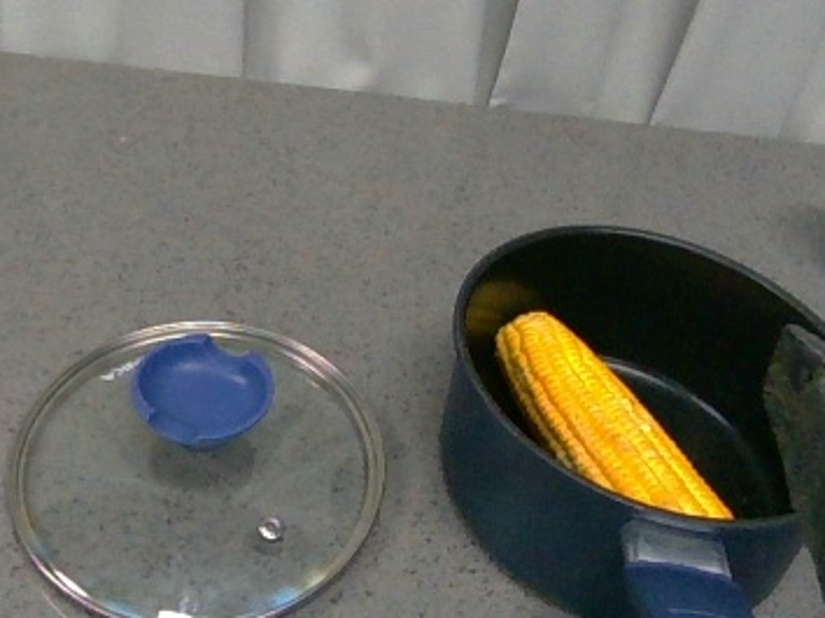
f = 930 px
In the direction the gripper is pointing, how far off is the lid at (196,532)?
18.7 centimeters
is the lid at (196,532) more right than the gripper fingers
no
